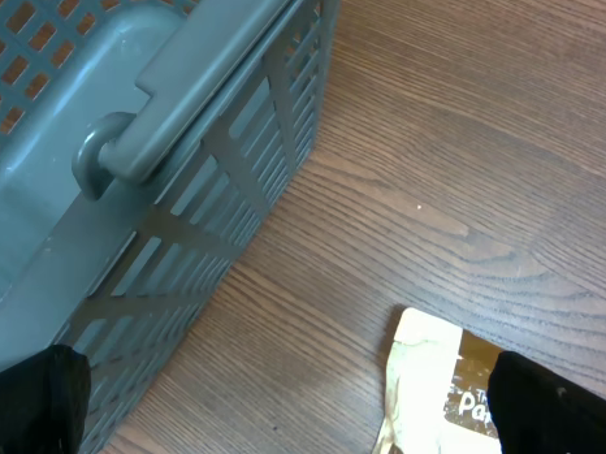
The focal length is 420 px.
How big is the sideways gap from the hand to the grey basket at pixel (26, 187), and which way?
From here, 23.2 cm left.
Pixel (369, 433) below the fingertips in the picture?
Yes.
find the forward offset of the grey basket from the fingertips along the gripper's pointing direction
Around 28.1 cm to go.
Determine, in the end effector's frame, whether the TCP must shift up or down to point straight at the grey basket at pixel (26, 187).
The gripper should go down.
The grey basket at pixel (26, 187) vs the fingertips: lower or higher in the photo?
The grey basket at pixel (26, 187) is higher in the photo.
